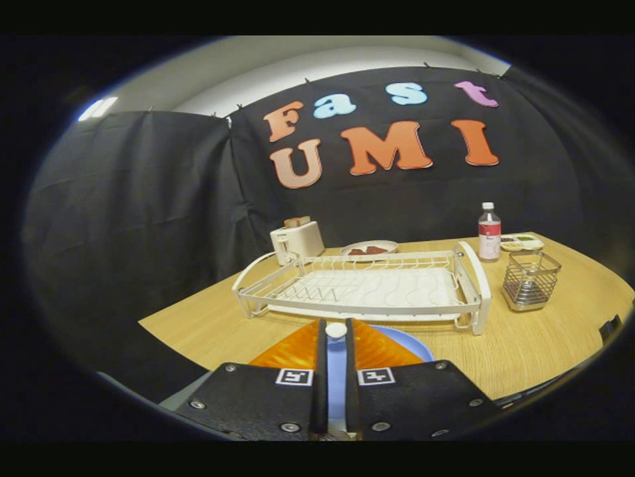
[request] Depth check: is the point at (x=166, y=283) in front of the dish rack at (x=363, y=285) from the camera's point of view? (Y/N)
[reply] N
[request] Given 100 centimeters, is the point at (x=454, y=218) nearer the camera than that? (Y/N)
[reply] Y
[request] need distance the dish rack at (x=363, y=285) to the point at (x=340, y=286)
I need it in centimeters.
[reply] 6.0
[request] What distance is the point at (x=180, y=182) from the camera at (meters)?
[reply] 0.856
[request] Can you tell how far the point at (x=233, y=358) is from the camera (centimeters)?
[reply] 29.4
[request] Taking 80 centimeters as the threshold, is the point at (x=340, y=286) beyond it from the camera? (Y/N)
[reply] N
